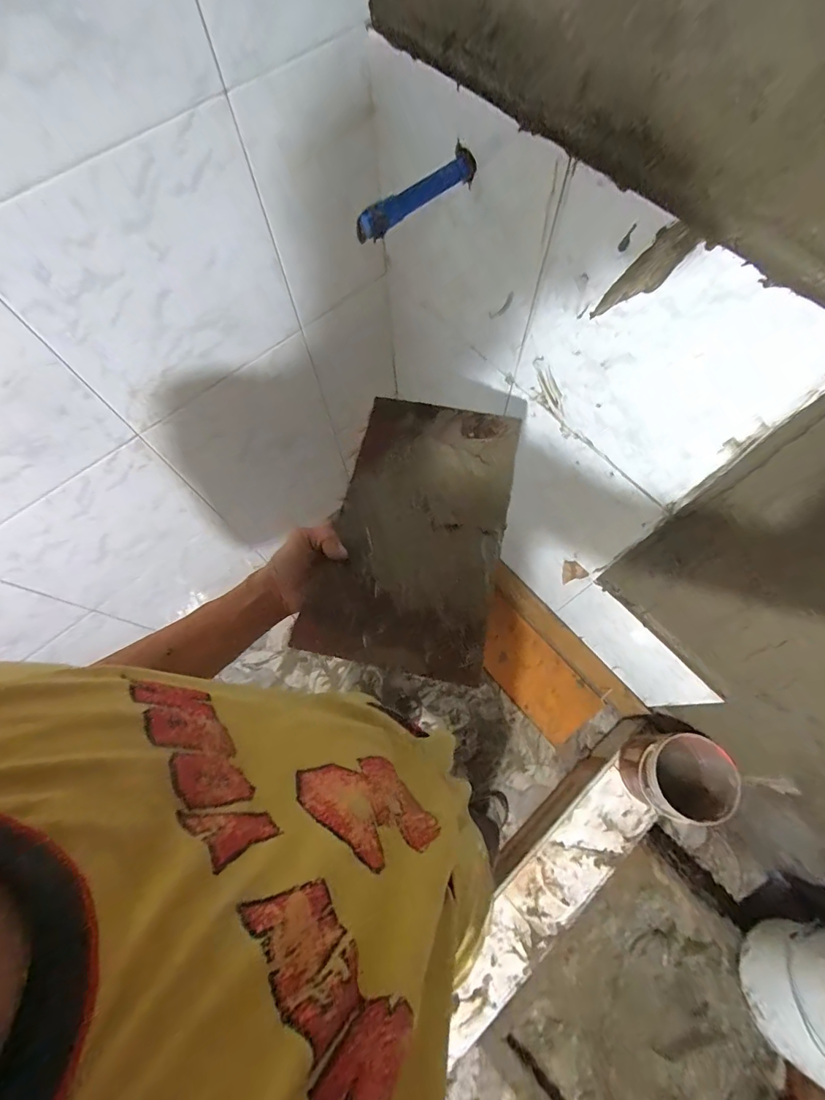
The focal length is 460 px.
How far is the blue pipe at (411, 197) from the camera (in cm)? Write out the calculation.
Edges: (357, 237), (473, 158)
Actual size ≈ 15.8 cm
Size in the image = √((473 − 357)² + (237 − 158)²) = 140 px
Depth = focal length × actual size ÷ size in the image = 460 × 15.8 ÷ 140 = 51.9 cm
